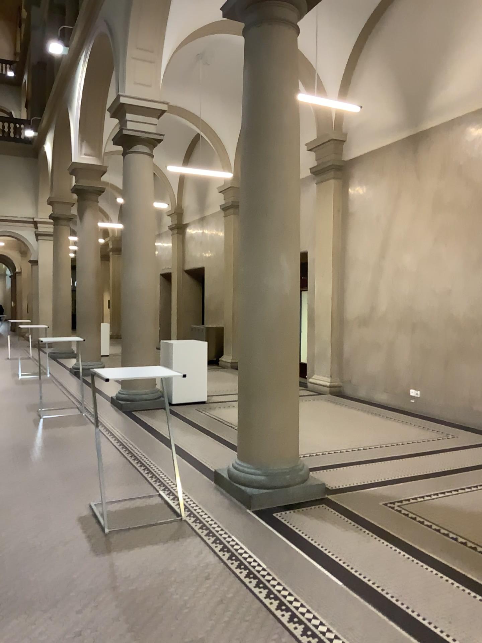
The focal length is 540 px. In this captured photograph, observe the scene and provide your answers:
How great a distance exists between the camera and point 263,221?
174 inches

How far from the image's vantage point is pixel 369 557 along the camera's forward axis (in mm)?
3434

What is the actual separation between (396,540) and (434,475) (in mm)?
1404

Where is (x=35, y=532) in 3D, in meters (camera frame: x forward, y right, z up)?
(3.76, -1.43, -1.52)

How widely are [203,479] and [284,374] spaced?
1270 mm

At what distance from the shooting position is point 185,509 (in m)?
4.20

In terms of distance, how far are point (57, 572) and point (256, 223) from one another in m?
2.88

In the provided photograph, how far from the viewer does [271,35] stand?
4418mm

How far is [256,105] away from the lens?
4.45 m

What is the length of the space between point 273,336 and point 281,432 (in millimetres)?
795

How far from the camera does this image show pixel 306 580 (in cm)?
314

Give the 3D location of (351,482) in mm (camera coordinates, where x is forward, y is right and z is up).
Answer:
(4785, 993, -1494)

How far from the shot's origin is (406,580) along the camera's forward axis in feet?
10.3

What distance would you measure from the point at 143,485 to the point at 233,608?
203 centimetres

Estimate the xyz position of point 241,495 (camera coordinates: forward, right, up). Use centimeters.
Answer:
(432, 1, -145)

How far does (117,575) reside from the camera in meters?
3.19

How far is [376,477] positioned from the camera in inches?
192
